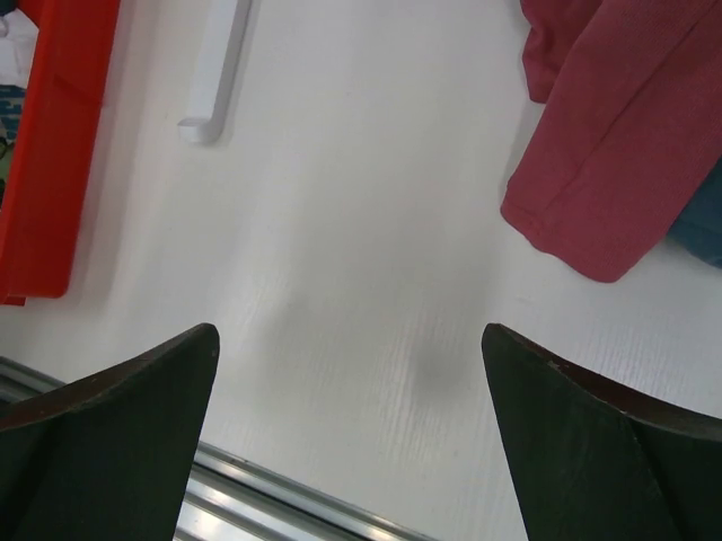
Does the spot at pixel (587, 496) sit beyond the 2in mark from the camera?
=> yes
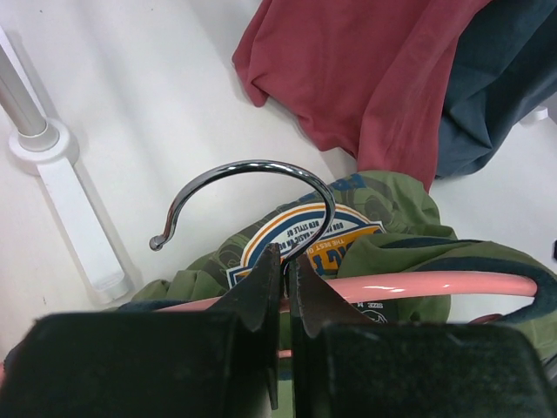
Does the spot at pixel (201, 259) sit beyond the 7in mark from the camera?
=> yes
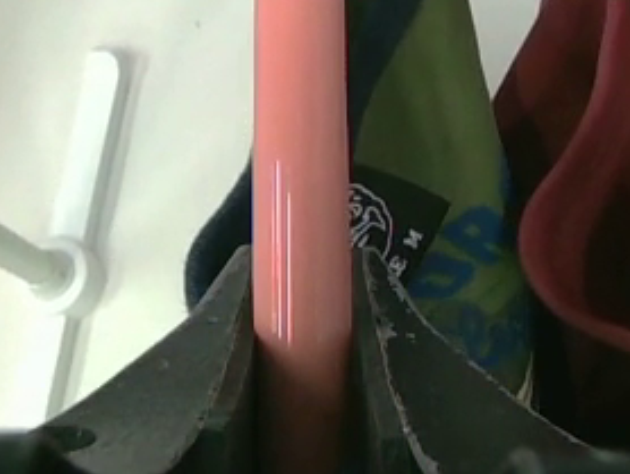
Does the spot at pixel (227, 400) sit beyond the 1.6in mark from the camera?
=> yes
